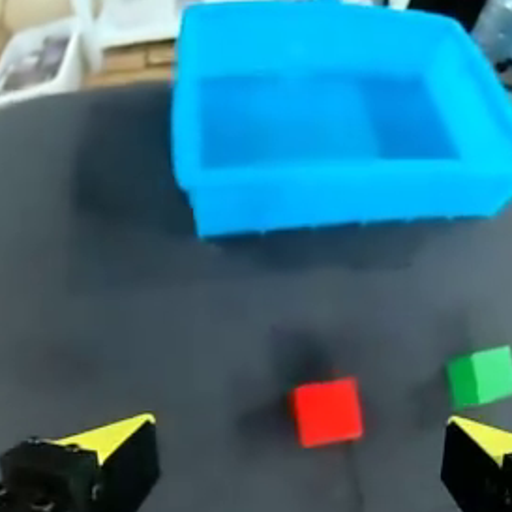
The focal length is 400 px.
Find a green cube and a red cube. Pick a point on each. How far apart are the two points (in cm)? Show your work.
Green cube: pixel (484, 374), depth ≈ 20.8 cm
Red cube: pixel (325, 411), depth ≈ 18.8 cm
Gap in the image plane ≈ 9.5 cm
Depth gap = 20.8 − 18.8 = 2.0 cm
Total distance = √(gap in the image plane² + depth gap²) = √(9.5² + 2.0²) = 9.7 cm
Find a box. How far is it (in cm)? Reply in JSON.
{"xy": [340, 134], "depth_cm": 29.0}
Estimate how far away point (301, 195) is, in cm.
21.7
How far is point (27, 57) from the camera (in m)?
1.027
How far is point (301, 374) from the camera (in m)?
0.222
